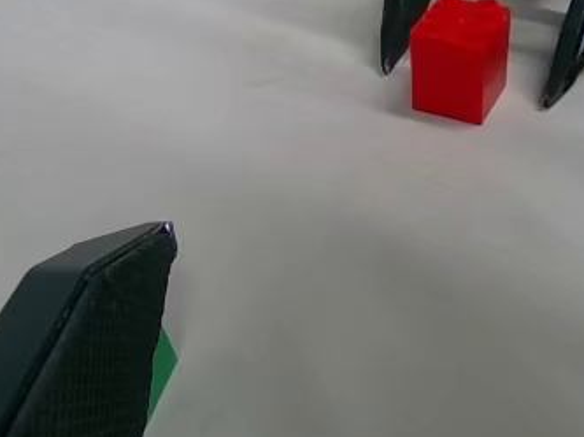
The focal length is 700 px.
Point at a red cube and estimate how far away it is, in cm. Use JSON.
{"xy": [462, 39], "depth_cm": 26.0}
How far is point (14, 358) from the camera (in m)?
0.064
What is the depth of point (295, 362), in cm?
20.6
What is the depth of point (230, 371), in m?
0.206
